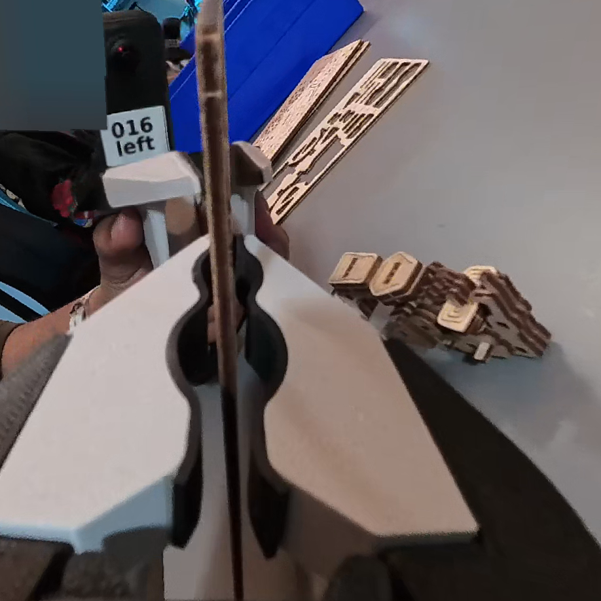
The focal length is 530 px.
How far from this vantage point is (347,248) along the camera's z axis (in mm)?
306

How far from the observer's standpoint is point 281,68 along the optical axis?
601 mm

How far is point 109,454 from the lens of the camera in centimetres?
7.1

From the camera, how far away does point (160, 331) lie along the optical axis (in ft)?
0.306

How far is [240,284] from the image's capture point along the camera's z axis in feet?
0.408

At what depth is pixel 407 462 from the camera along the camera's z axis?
0.249ft
